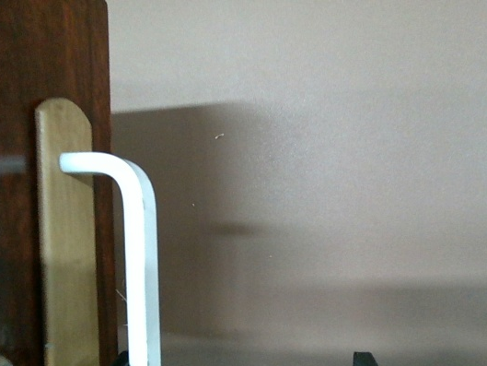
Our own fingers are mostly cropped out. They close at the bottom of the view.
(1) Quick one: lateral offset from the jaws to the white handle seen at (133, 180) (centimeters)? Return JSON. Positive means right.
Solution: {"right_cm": -4.0}
